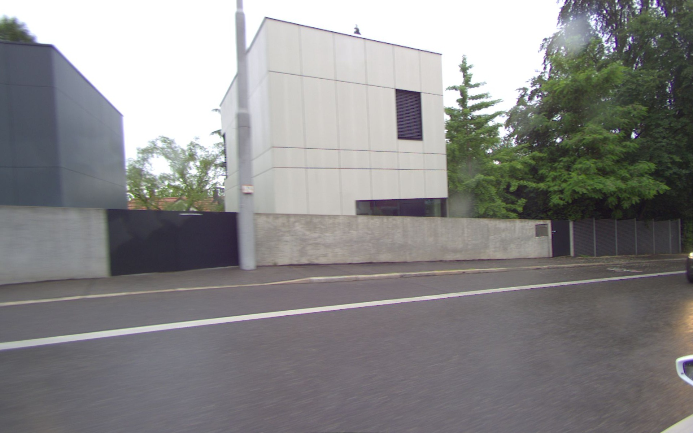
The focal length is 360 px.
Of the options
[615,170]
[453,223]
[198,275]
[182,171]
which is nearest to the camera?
[198,275]

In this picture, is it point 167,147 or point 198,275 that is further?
point 167,147

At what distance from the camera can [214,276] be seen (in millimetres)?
7622

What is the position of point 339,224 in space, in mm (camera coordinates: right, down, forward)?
(-279, 156, 10200)

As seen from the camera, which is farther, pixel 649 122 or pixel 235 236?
pixel 649 122

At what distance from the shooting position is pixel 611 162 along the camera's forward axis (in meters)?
15.6

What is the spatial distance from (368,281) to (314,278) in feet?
4.03

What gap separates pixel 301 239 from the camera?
9636 mm

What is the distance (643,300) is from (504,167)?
987 centimetres

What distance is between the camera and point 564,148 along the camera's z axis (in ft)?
53.6

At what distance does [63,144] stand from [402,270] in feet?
33.6

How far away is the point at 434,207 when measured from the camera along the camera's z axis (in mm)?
36555

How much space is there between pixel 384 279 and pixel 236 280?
11.5 feet

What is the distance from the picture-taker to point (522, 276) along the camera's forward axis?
938 centimetres

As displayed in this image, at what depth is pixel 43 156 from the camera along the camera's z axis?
31.5ft

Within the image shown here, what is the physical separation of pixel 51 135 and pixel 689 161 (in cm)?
2302

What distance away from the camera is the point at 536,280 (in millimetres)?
8961

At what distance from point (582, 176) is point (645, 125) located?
476 centimetres

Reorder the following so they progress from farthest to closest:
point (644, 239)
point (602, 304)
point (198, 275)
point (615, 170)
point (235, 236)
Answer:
point (644, 239) > point (615, 170) > point (235, 236) > point (198, 275) > point (602, 304)

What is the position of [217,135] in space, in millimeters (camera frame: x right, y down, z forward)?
(-9561, -5830, 25762)

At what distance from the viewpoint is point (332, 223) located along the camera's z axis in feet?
33.0

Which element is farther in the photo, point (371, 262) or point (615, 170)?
point (615, 170)

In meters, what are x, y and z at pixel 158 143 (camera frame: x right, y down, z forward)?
(-13.79, -5.23, 25.69)
